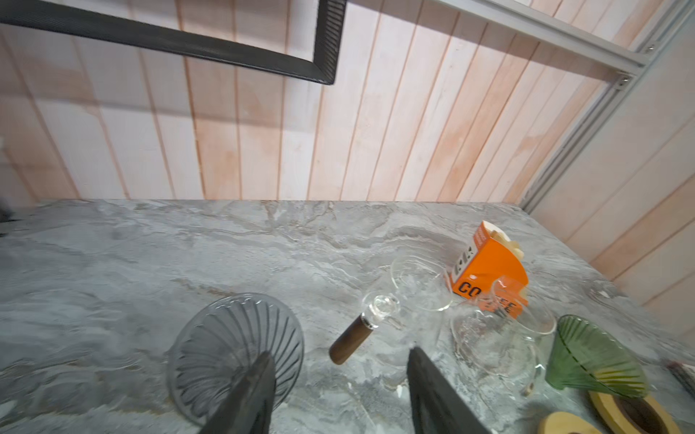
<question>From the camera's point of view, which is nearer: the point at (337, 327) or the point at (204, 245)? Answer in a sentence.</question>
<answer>The nearer one is the point at (337, 327).</answer>
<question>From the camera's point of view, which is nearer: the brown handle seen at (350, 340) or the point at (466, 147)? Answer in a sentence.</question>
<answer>The nearer one is the brown handle seen at (350, 340).</answer>
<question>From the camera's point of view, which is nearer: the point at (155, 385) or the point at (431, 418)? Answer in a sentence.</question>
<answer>The nearer one is the point at (431, 418).</answer>
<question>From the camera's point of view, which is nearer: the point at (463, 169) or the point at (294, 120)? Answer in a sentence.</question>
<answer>The nearer one is the point at (294, 120).</answer>
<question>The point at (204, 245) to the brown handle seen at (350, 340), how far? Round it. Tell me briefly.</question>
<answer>Roughly 28 centimetres in a straight line.</answer>
